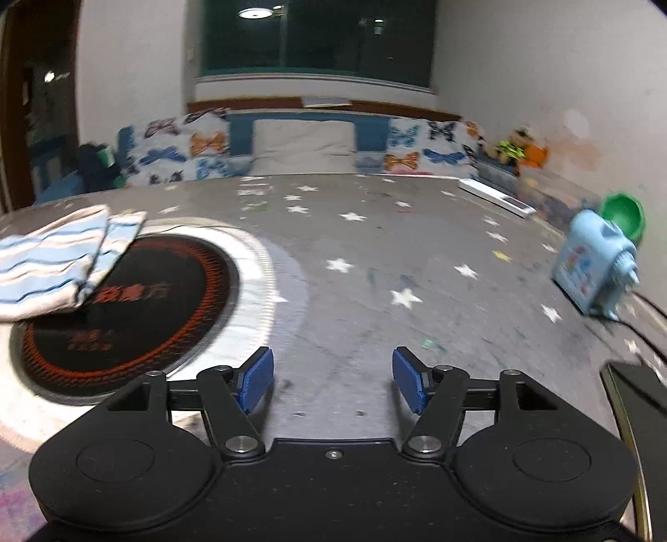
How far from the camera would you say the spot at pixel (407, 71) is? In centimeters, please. 229.2 centimeters
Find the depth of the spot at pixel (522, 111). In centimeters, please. 149.6 centimeters
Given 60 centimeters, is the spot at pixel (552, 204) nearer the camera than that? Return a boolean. False
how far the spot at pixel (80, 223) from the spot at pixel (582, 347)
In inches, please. 21.6 inches
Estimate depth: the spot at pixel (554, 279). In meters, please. 0.281 meters
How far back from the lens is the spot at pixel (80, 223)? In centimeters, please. 28.8 centimeters
